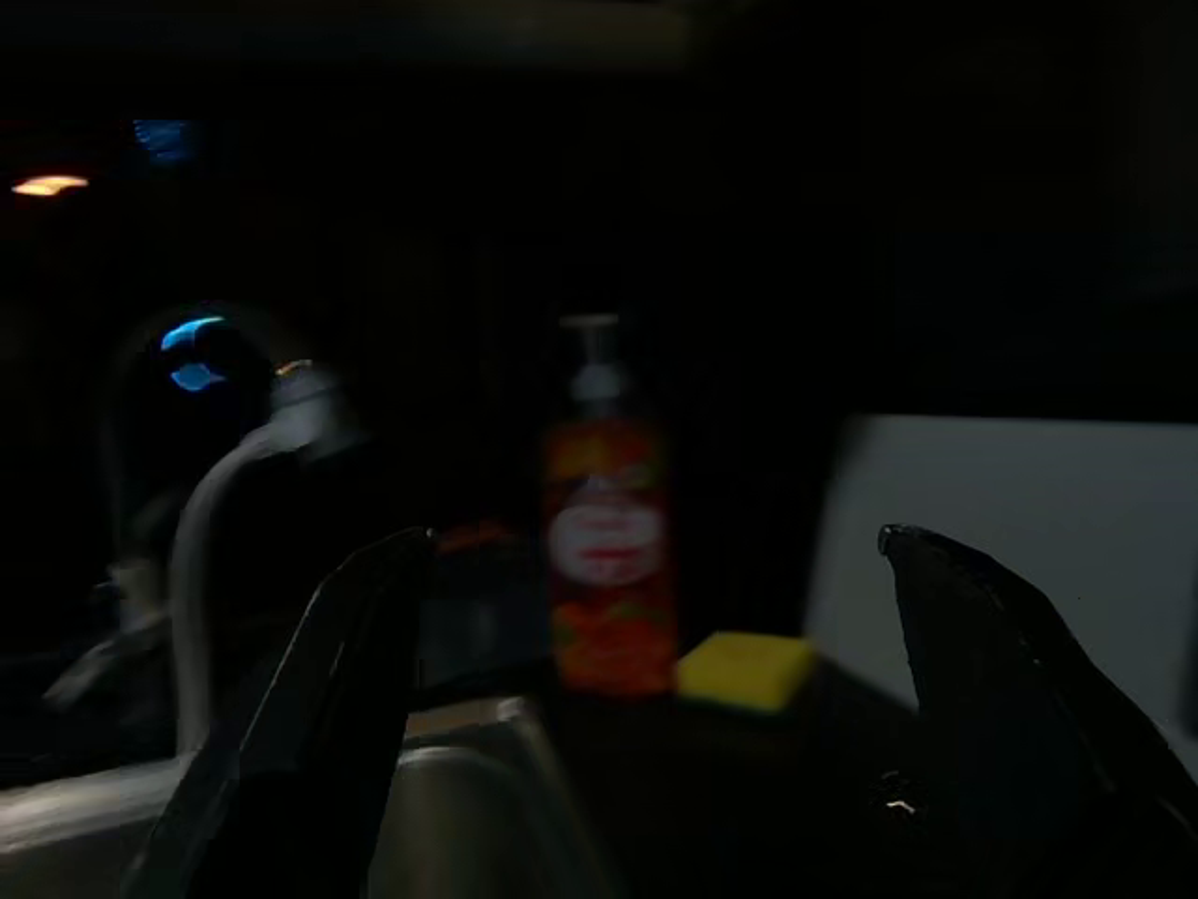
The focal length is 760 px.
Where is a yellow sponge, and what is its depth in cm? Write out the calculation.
Position in the image: (755, 673)
Edge pixels: (680, 662), (805, 678)
Size in pixels = √((805 - 680)² + (678 - 662)²) = 126 px
Real size ≈ 8.3 cm
Depth = focal length · real size / size in pixels = 760 · 8.3 / 126 = 50.1 cm
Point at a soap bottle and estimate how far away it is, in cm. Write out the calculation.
Position in the image: (605, 469)
Edge pixels: (591, 315), (619, 696)
Size in pixels = √((619 - 591)² + (696 - 315)²) = 382 px
Real size ≈ 26.4 cm
Depth = focal length · real size / size in pixels = 760 · 26.4 / 382 = 52.5 cm
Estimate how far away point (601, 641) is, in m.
0.520
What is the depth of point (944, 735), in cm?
9.0
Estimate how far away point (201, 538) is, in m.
0.484
